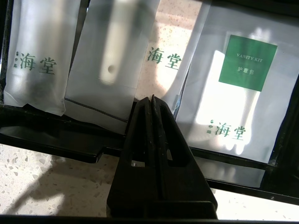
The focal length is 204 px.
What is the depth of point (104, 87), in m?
0.120
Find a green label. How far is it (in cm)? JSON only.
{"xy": [247, 62], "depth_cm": 12.0}
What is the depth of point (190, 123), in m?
0.128
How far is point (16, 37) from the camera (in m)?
0.112
